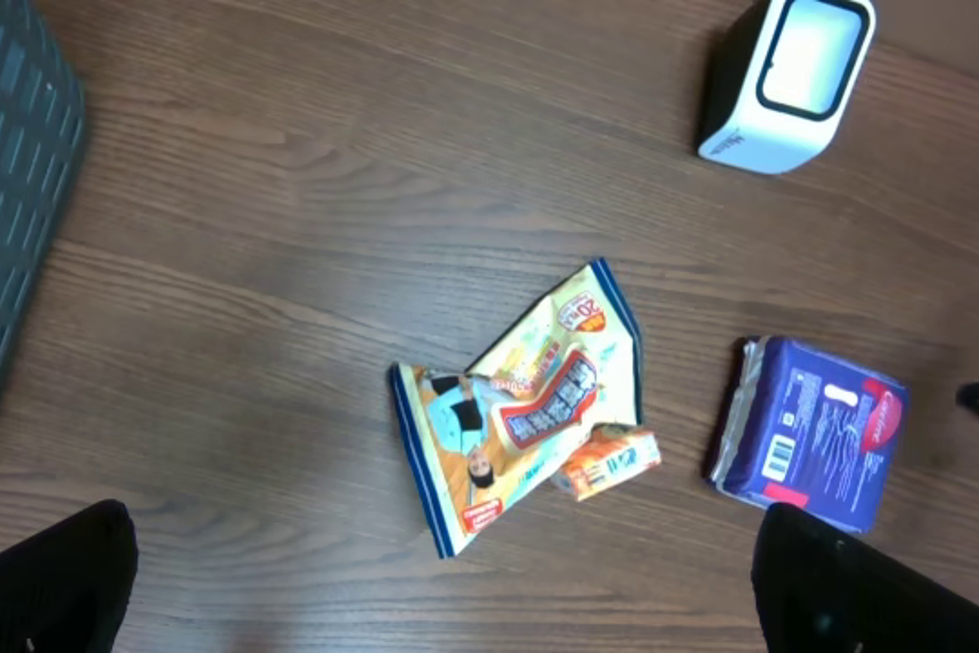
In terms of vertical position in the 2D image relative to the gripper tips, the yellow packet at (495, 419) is further up.
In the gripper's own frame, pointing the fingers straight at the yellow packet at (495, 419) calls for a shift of 4.2 centimetres to the right and 17.1 centimetres down.
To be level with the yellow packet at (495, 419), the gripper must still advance 27.7 centimetres.
